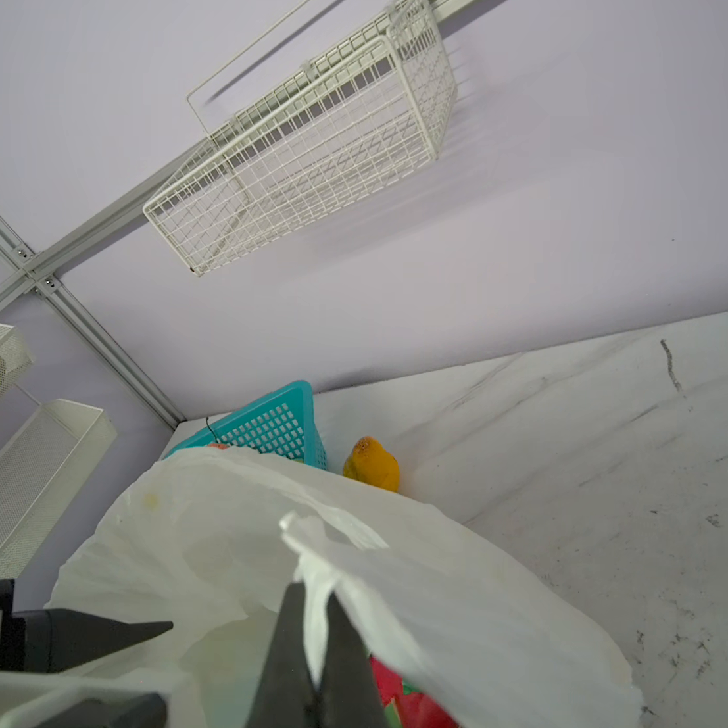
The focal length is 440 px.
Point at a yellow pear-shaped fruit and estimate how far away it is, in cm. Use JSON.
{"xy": [369, 465], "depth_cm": 49.1}
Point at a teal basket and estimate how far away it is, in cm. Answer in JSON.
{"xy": [273, 426], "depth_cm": 63.0}
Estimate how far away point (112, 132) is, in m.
0.571
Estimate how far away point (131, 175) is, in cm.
60.4
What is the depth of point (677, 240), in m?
0.453
